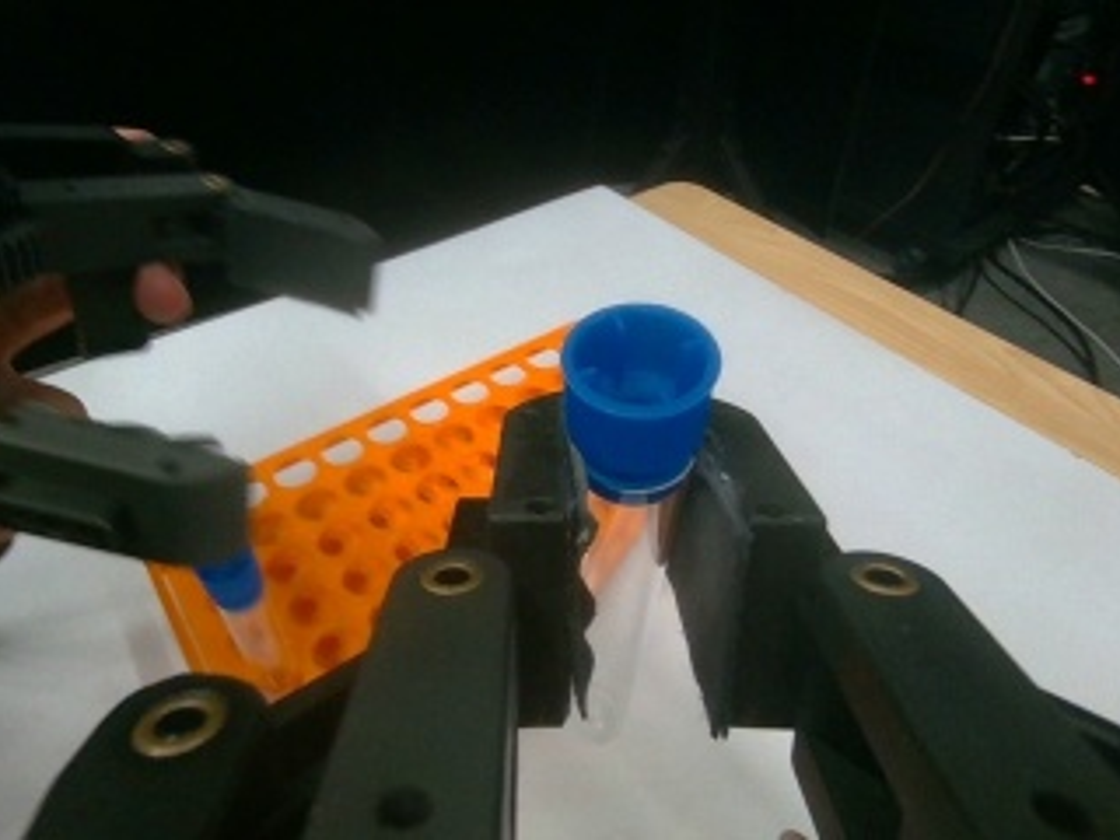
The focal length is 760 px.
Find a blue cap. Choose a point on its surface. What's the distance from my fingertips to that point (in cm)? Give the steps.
Where the fingertips would meet: at (608, 463), depth ≈ 11.2 cm
Blue cap: at (638, 358), depth ≈ 7.1 cm
Ahead = object depth − fingertip depth = 7.1 − 11.2 = -4.1 cm
Right of the fingertips ≈ 0.0 cm
Down from the fingertips ≈ -1.2 cm
Straight-line distance = √(ahead² + right² + down²) = √((-4.1)² + 0.0² + (-1.2)²) = 4.3 cm
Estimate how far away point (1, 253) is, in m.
0.165
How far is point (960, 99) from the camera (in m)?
1.305
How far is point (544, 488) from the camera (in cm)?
7.7
